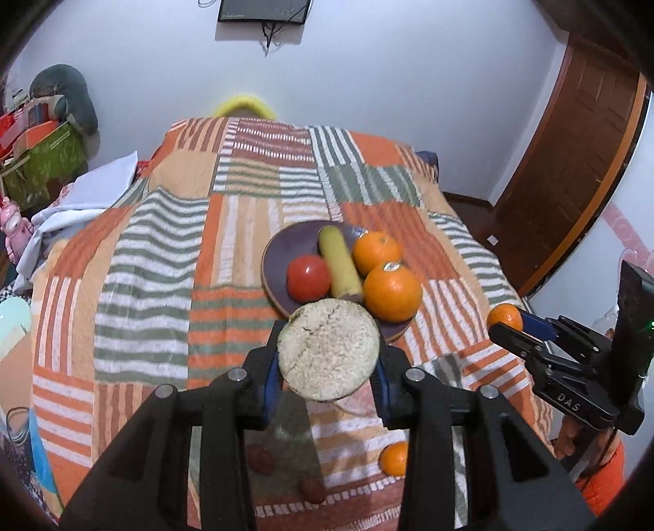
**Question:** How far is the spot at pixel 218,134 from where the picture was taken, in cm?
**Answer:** The spot at pixel 218,134 is at a depth of 43.6cm.

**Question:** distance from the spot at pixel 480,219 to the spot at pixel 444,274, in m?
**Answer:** The straight-line distance between the spot at pixel 480,219 and the spot at pixel 444,274 is 1.861m.

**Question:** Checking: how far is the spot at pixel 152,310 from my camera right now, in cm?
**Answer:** Along the camera's viewing axis, the spot at pixel 152,310 is 21.1cm out.

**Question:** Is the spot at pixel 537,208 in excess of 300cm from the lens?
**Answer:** No.

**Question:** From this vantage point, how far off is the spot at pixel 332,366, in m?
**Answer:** From where the picture was taken, the spot at pixel 332,366 is about 0.086m away.

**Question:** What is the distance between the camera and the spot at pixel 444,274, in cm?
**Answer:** The z-distance from the camera to the spot at pixel 444,274 is 36.2cm.

